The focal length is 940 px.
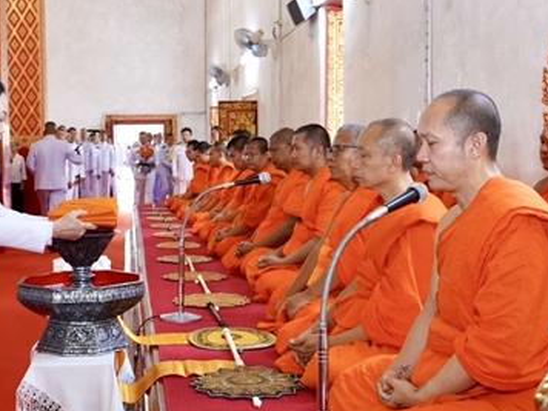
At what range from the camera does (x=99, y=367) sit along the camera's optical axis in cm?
313

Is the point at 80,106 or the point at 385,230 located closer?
the point at 385,230

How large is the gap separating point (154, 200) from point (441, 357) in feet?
46.5

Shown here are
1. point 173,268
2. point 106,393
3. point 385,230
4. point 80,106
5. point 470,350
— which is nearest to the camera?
point 470,350

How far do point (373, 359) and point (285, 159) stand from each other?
402cm

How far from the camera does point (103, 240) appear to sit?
327 cm

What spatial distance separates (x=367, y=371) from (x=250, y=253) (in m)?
3.41

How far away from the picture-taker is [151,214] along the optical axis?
11944 mm

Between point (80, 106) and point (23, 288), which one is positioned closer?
point (23, 288)

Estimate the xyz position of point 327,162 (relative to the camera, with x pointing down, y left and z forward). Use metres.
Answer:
(-0.27, -0.34, 5.94)

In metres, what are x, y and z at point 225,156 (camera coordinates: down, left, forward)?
(-0.56, 0.55, 10.66)

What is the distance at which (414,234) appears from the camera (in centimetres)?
352

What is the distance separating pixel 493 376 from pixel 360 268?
4.77 ft

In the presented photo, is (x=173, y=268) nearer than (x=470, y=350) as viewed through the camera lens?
No

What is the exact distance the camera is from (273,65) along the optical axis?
12.4 metres

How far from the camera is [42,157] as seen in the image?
13215mm

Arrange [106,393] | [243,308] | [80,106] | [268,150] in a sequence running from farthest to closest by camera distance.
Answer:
[80,106], [268,150], [243,308], [106,393]

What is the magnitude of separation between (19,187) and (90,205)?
38.2 ft

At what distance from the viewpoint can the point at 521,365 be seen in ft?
8.38

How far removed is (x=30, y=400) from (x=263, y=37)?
10.5 meters

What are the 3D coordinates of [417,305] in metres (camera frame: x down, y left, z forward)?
(0.37, -0.53, 3.45)

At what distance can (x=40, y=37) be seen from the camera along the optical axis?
15.1 metres

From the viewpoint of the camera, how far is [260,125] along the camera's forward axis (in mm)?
13342
